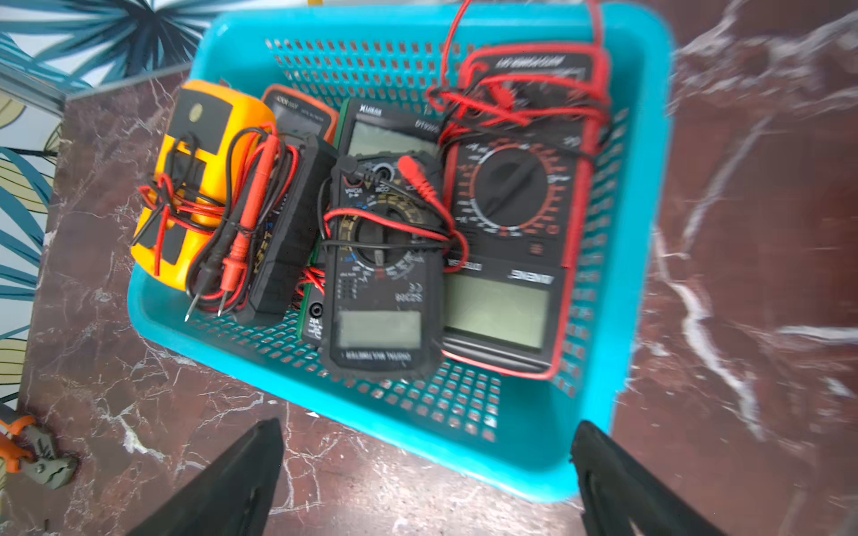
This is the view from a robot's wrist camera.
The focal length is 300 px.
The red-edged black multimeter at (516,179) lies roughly 139 mm from the fingertips.
